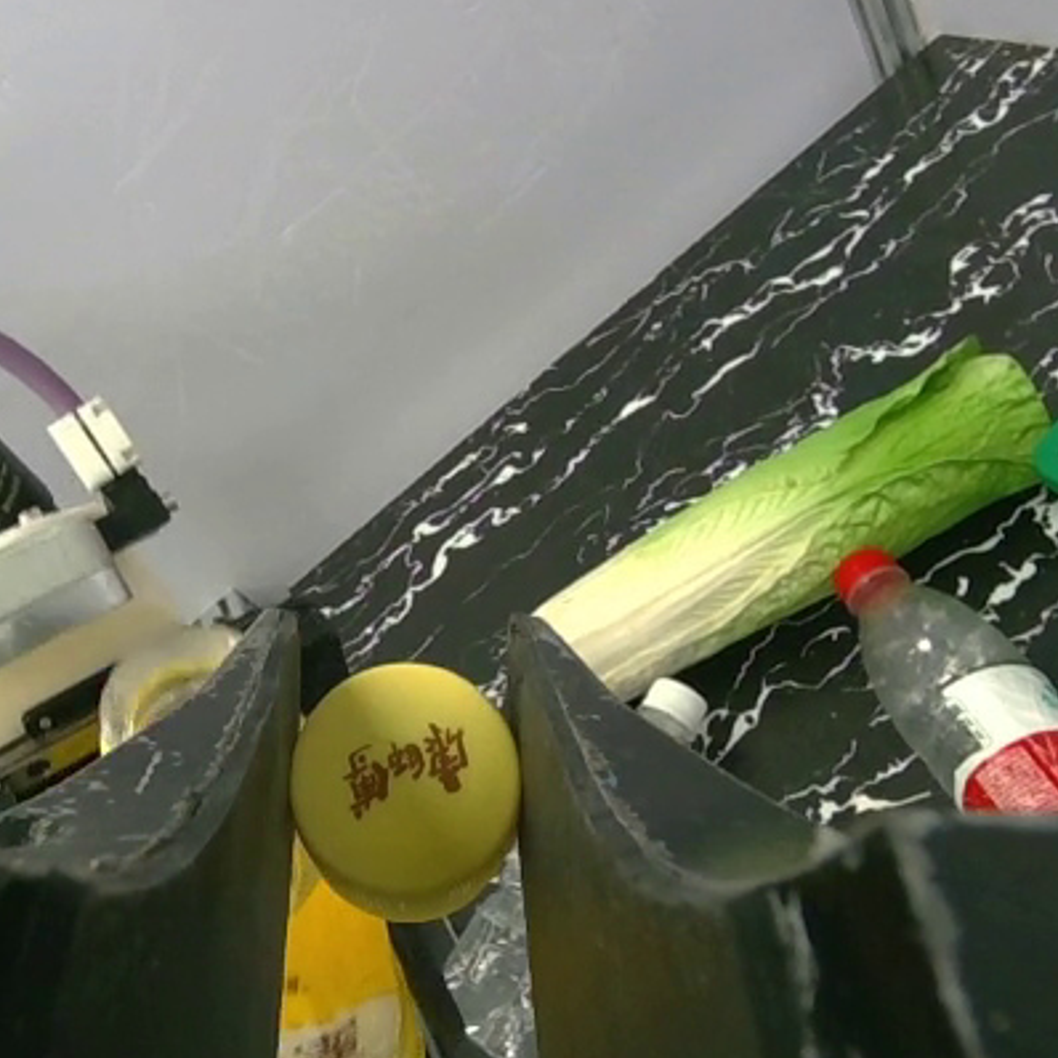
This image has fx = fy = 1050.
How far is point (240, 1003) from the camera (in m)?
0.094
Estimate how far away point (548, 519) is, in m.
0.740
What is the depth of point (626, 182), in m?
0.849
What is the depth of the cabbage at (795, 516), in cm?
53.7
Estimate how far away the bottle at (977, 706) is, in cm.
43.0
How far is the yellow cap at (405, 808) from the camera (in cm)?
11.9
